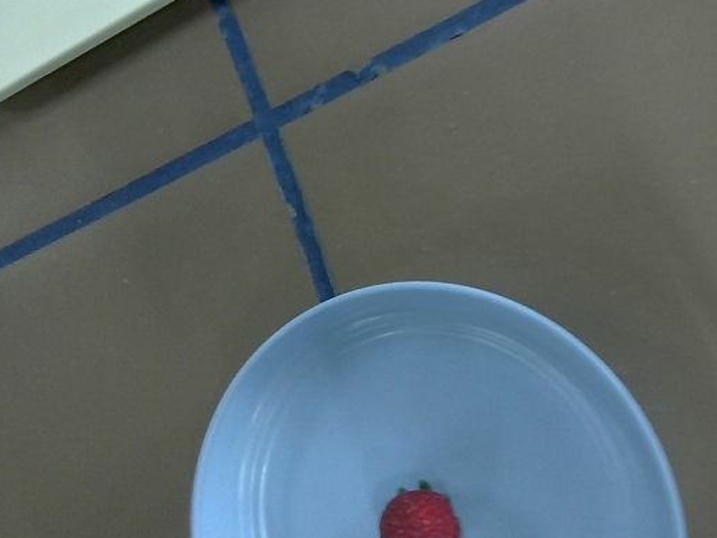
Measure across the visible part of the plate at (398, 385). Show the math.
Actual size ≈ 16.2 cm
Edges: (210, 426), (649, 426)
Apparent size = 649 − 210 = 439 px
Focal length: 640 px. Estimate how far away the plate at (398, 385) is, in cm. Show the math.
Distance = focal length × actual size / apparent size = 640 × 16.2 / 439 = 23.6 cm
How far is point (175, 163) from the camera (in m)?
0.29
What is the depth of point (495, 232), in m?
0.25
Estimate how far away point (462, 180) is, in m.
0.26
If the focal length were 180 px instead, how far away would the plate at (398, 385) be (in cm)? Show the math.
Distance = focal length × actual size / apparent size = 180 × 16.2 / 439 = 6.6 cm
